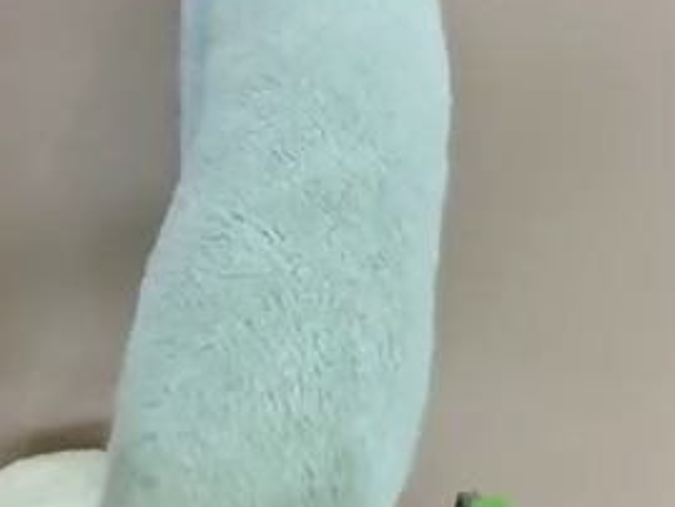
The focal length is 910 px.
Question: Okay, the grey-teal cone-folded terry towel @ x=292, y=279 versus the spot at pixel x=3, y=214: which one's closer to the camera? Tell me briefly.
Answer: Going with the grey-teal cone-folded terry towel @ x=292, y=279.

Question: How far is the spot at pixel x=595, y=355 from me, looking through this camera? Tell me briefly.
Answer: Somewhere near 32.4 cm.

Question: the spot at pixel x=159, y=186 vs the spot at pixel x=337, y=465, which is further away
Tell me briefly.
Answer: That's the spot at pixel x=159, y=186.

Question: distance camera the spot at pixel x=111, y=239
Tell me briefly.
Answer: It's roughly 29.5 cm from the lens.

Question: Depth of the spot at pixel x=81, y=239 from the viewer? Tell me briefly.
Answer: Close to 29.4 cm.

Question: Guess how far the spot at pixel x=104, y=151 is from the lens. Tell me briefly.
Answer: Roughly 28.9 cm.

